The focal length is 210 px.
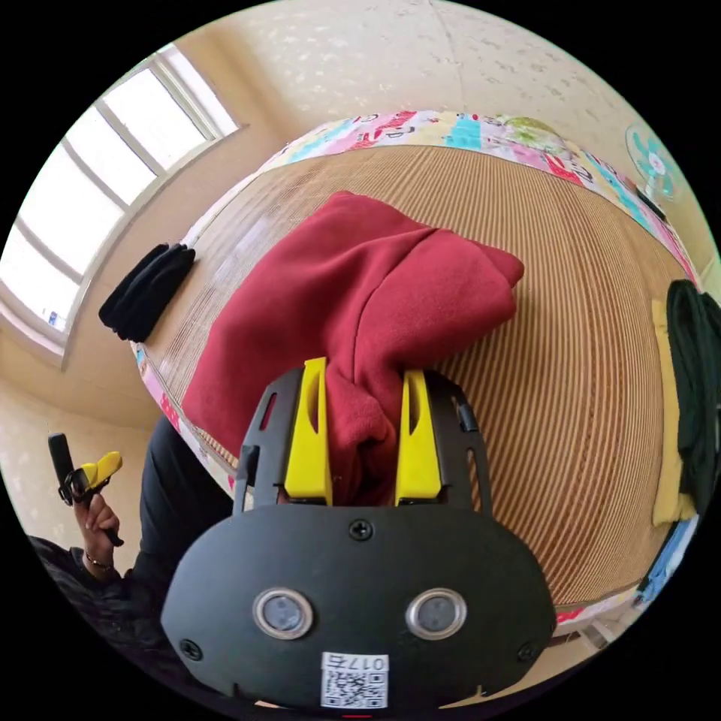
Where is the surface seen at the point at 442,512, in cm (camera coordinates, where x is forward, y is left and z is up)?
(4.7, -2.2, -3.9)

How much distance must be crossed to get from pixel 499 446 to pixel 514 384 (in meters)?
0.053

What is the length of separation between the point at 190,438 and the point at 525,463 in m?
0.375

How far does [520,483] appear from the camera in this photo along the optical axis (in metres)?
0.124

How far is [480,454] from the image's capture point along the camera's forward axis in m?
0.070

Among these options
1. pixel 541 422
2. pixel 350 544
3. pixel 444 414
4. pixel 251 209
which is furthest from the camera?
pixel 251 209

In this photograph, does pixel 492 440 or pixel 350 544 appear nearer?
pixel 350 544

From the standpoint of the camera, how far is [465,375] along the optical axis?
16.3cm

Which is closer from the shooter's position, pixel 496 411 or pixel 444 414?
pixel 444 414

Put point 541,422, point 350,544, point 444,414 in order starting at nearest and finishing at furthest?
point 350,544, point 444,414, point 541,422

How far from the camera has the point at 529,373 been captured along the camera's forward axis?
14.9 cm

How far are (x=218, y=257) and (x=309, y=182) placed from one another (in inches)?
10.76

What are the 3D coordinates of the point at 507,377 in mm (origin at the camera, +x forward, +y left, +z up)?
(153, -122, -7)

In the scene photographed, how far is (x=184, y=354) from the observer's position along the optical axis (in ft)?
0.914

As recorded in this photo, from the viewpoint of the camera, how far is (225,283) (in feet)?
1.007

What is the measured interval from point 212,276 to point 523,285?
19.93 inches

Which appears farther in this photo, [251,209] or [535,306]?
[251,209]

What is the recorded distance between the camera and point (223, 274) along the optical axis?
12.70 inches

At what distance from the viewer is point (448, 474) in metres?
0.063

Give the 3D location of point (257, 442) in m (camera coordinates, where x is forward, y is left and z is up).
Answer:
(0.072, 0.040, -0.028)

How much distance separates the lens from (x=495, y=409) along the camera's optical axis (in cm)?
14.8

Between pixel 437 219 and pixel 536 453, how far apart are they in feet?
0.946

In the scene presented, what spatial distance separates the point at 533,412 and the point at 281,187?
678 millimetres
